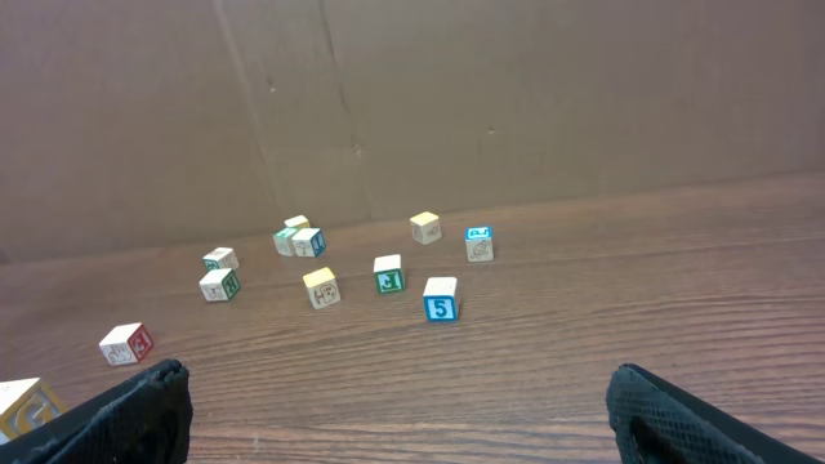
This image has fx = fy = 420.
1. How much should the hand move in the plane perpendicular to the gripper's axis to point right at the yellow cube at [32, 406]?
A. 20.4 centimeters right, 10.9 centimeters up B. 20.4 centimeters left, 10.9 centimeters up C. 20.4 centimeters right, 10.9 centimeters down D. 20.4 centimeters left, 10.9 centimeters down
D
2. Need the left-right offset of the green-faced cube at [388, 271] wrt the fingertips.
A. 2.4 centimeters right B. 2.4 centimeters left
B
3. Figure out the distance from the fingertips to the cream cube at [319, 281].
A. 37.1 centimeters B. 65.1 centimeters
A
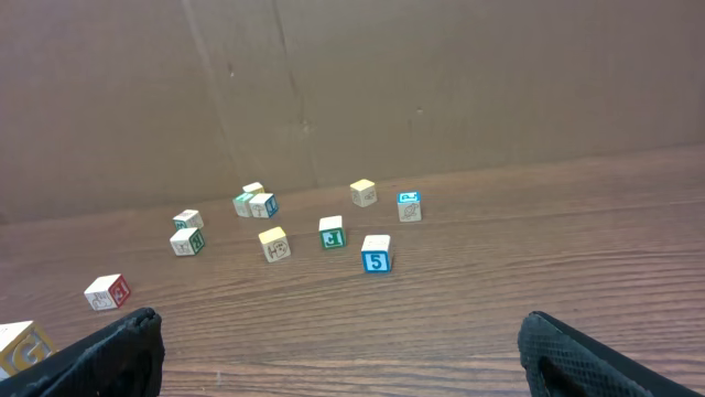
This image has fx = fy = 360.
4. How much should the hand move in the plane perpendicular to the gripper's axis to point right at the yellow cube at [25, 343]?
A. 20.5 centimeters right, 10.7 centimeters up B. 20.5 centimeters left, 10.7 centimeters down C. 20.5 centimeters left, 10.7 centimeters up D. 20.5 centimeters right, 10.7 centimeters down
B
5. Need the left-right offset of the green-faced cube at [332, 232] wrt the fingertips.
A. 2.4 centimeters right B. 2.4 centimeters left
B
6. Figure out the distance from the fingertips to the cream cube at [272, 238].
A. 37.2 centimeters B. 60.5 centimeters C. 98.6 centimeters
A
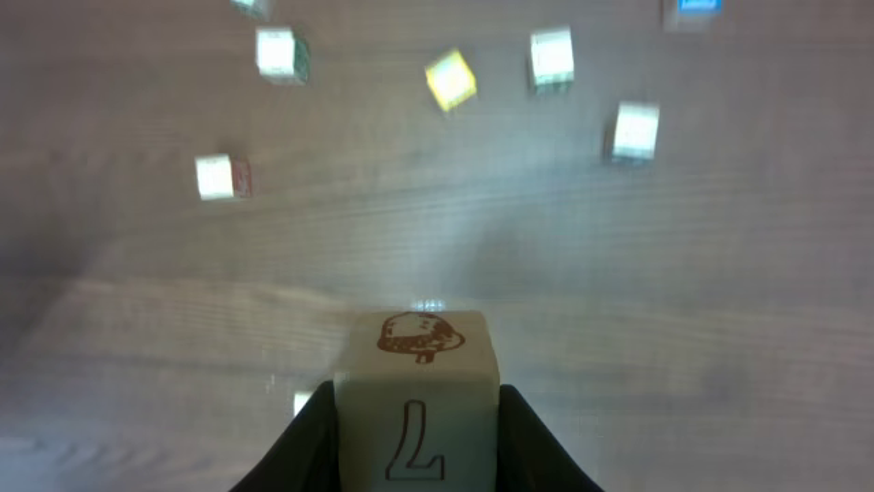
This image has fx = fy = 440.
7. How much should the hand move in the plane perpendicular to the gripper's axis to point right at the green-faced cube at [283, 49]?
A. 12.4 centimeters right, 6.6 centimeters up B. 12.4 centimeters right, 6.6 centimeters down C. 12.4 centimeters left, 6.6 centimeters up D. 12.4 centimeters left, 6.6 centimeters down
C
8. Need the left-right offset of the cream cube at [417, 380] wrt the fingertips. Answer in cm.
0.3 centimeters left
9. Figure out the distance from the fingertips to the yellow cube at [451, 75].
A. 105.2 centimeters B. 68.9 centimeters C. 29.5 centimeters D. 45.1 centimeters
C
